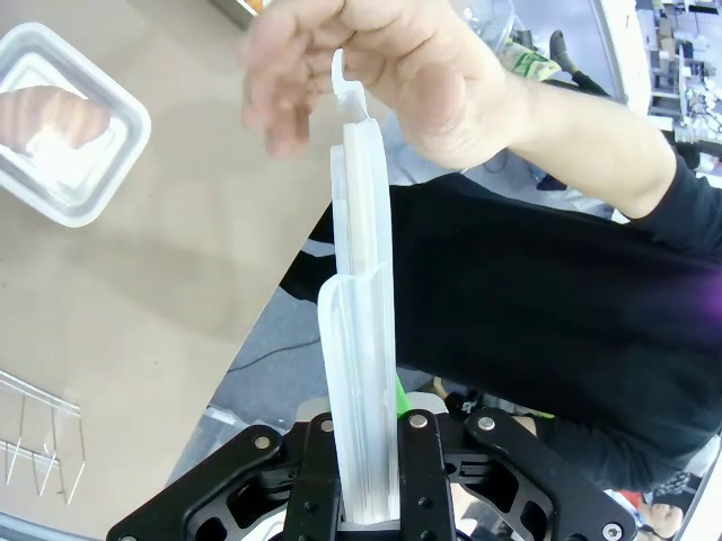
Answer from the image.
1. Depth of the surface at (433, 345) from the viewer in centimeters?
56.2 cm.
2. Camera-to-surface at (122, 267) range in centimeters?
39.6 cm.
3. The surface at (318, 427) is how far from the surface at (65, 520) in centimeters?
56.1 cm.
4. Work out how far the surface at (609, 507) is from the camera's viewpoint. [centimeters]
6.5 cm.
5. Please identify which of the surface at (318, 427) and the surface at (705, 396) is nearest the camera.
The surface at (318, 427).
